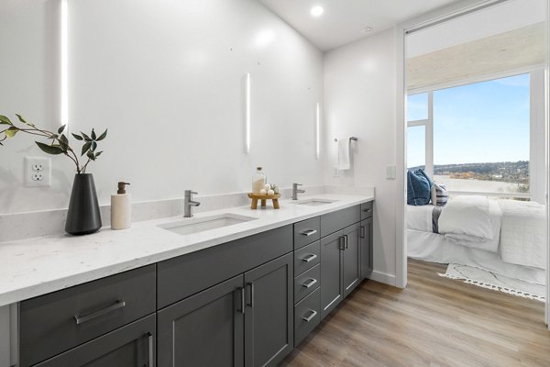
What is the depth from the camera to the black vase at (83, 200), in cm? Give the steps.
Opposite edges: (83, 173), (83, 234)
Actual span across the line of sight ≈ 25.1 cm
Span in the image = 234 − 173 = 61 px
Focal length ≈ 250 px
Depth = focal length × actual span / span in the image = 250 × 25.1 / 61 = 102.9 cm
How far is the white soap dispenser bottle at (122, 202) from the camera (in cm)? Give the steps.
Opposite edges: (120, 181), (120, 229)
Actual span across the line of sight ≈ 22.3 cm
Span in the image = 229 − 181 = 48 px
Depth = focal length × actual span / span in the image = 250 × 22.3 / 48 = 116.1 cm
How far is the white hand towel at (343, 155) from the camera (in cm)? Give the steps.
Opposite edges: (343, 137), (343, 170)
Actual span across the line of sight ≈ 35.2 cm
Span in the image = 170 − 137 = 33 px
Depth = focal length × actual span / span in the image = 250 × 35.2 / 33 = 266.7 cm
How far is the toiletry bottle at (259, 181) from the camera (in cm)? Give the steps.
Opposite edges: (259, 166), (258, 193)
Actual span across the line of sight ≈ 20.2 cm
Span in the image = √((259 − 258)² + (193 − 166)²) = 27 px
Depth = focal length × actual span / span in the image = 250 × 20.2 / 27 = 187.0 cm
